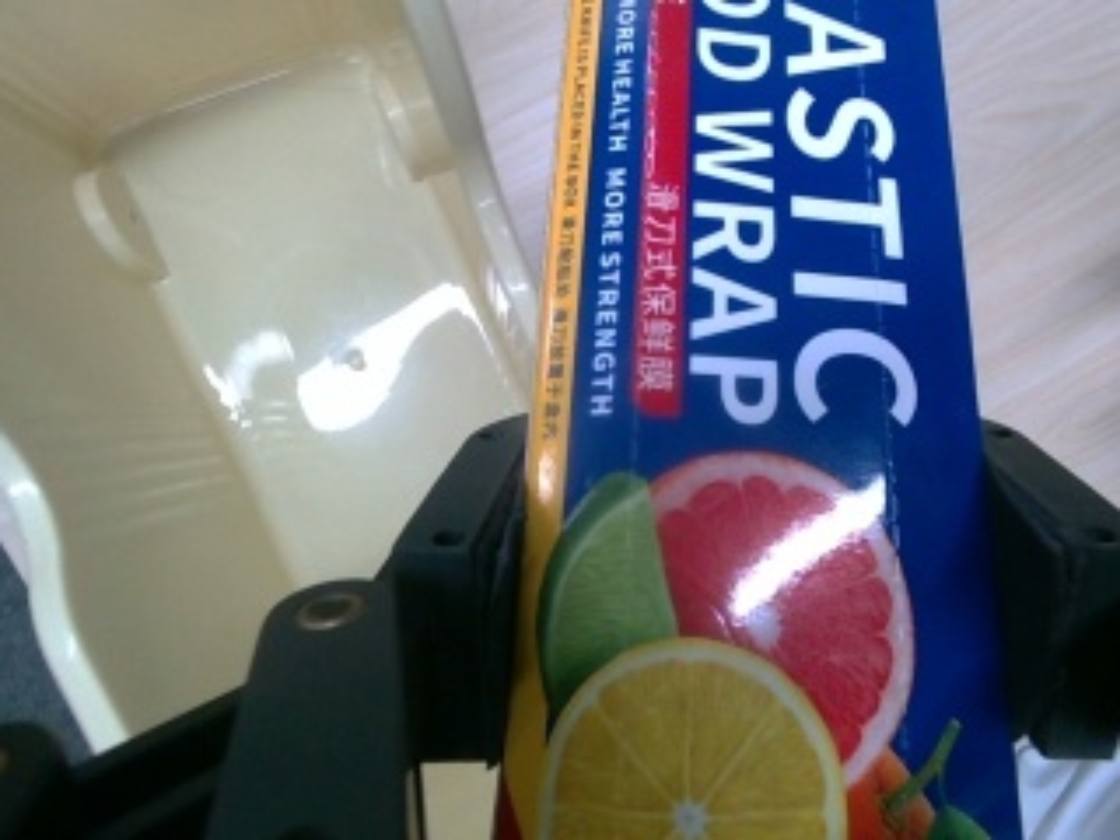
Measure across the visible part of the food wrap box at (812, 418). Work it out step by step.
Physical span ~ 5.2 cm
Endpoints: (533, 418), (978, 418)
Span in the image = 978 - 533 = 445 px
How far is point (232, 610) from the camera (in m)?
0.298
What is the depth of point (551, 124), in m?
0.389
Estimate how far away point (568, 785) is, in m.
0.071
